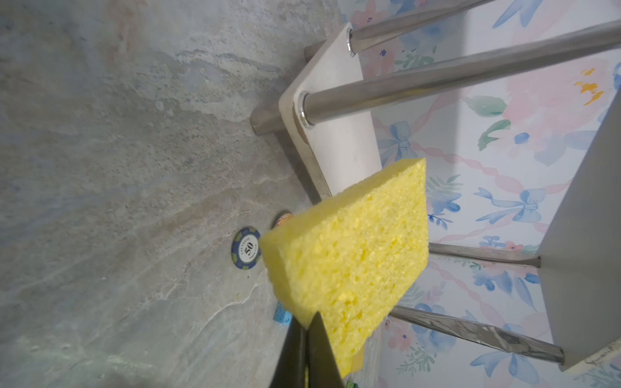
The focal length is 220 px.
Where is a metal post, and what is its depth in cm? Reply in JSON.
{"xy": [406, 85], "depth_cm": 14.8}
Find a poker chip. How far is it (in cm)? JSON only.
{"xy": [244, 249], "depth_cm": 21.9}
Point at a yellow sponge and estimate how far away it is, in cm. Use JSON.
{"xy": [346, 256], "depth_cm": 9.5}
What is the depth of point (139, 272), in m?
0.145
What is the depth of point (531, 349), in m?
0.364
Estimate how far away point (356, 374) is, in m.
0.514
